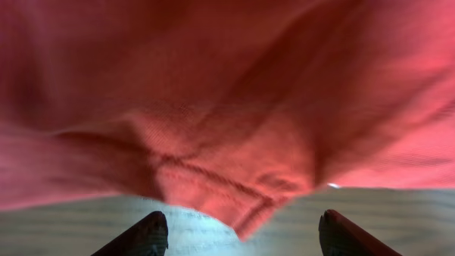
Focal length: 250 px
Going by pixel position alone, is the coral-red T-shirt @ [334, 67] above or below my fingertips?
above
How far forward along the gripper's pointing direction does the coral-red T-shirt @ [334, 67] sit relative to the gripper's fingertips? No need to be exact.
2 centimeters
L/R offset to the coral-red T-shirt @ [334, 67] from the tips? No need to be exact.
right by 3 centimeters
